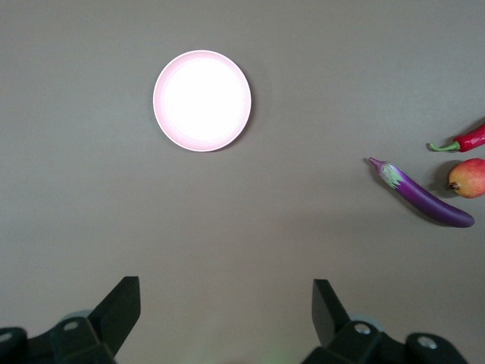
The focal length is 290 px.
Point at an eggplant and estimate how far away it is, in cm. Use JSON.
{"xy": [430, 205], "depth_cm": 58.7}
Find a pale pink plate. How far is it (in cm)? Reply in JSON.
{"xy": [202, 92], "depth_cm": 60.5}
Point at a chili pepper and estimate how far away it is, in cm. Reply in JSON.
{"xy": [464, 143], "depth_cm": 57.2}
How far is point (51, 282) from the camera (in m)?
0.687
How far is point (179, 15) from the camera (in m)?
0.593
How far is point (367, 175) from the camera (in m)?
0.619
